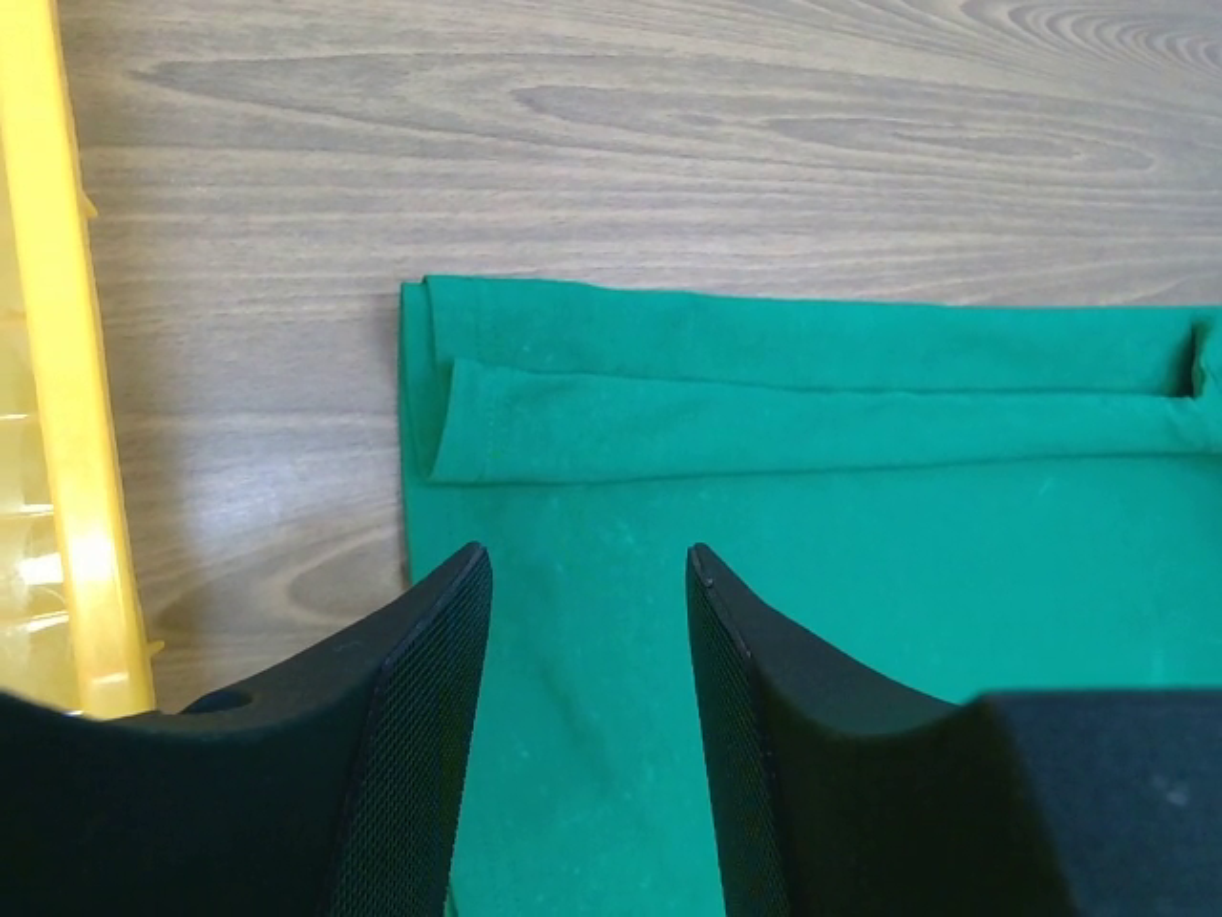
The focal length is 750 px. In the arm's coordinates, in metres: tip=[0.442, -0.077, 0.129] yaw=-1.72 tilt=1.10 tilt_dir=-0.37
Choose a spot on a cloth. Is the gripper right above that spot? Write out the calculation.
Cloth: pixel (986, 486)
Where the gripper would land: (467, 569)
Error right in the image ≈ 0.248 m
Error up in the image ≈ 0.040 m
Image right, in the arm's axes = (cos(yaw), sin(yaw)) = (cos(-1.72), sin(-1.72)) = (-0.149, -0.989)
Image up, in the arm's axes = (-sin(yaw), cos(yaw)) = (0.989, -0.149)
Move = error right * image right + error up * image up = 0.248 * (-0.149, -0.989) + 0.040 * (0.989, -0.149) = (0.003, -0.251) m
Goal = tip + move = (0.442, -0.077) + (0.003, -0.251) = (0.445, -0.328) m
Length of the move = sqrt(0.003^2 + (-0.251)^2) = 0.251 m
Lined up (within 0.02 m)? 0.251 >= 0.02, so no
